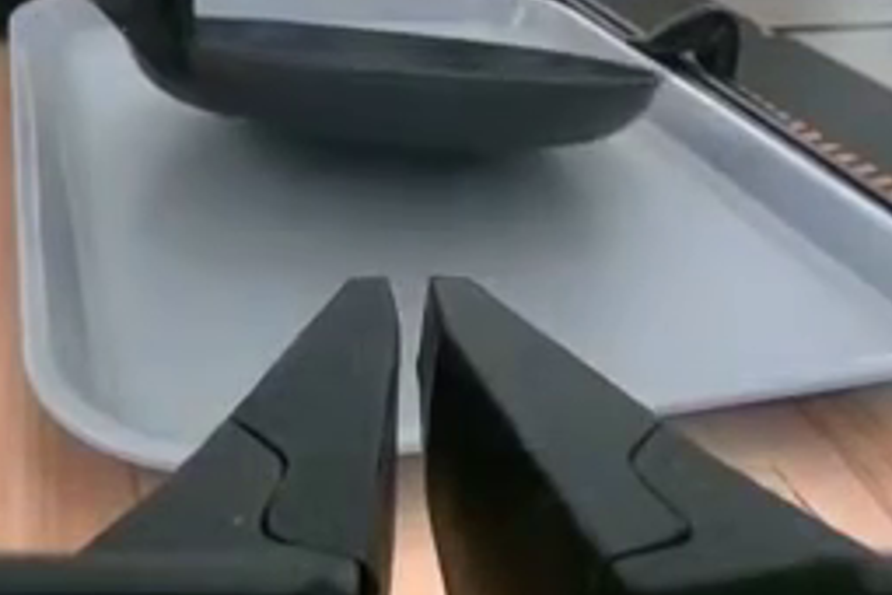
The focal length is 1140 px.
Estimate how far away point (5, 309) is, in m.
0.412
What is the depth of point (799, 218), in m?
0.468
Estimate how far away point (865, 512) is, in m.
0.310
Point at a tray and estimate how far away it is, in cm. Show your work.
Position in the image: (683, 250)
Edges: (18, 233), (864, 199)
Size in the image = √((864 − 18)² + (233 − 199)²) = 847 px
Physical size ≈ 33.3 cm
Depth = focal length × physical size / size in the image = 1140 × 33.3 / 847 = 44.8 cm
